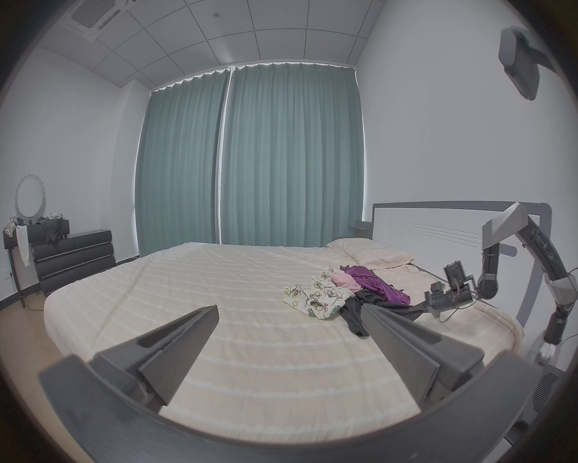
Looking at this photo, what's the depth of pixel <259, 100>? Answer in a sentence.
Pixel <259, 100> lies at roughly 164 cm from the camera.
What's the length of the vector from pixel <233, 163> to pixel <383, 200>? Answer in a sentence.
The distance separating pixel <233, 163> and pixel <383, 200> is roughly 173 cm.
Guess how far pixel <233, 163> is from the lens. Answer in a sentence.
The estimated depth of pixel <233, 163> from the camera is 176 cm.
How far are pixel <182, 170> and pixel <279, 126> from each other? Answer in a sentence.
From pixel <182, 170> to pixel <279, 126> it is 140 cm.
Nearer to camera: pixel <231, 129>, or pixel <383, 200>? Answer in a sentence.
Comparing pixel <231, 129> and pixel <383, 200>, the smaller distance from the camera belongs to pixel <383, 200>.
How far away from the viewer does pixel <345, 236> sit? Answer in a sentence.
Pixel <345, 236> appears at a camera distance of 184 cm.
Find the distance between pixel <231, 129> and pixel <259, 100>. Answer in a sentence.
Between pixel <231, 129> and pixel <259, 100>, the distance is 53 cm.
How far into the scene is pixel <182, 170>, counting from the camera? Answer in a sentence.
In this image, the depth of pixel <182, 170> is roughly 178 cm.
